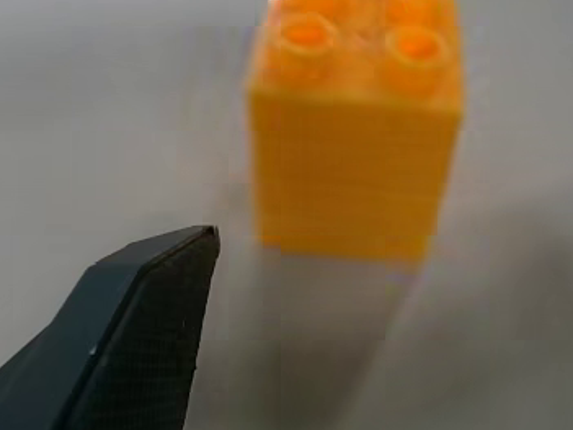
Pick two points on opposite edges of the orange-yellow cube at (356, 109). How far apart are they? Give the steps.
True span ≈ 3.3 cm
Edges: (249, 101), (460, 118)
Span in the image = √((460 - 249)² + (118 - 101)²) = 212 px
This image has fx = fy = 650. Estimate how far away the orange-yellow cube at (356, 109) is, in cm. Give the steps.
Distance from the camera = focal length · true span / span in the image = 650 · 3.3 / 212 = 10.1 cm
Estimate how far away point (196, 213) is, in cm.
12.7
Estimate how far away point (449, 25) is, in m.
0.108
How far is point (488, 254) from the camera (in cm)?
12.6
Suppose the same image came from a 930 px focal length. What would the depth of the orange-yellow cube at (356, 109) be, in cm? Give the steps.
Distance from the camera = focal length · true span / span in the image = 930 · 3.3 / 212 = 14.5 cm
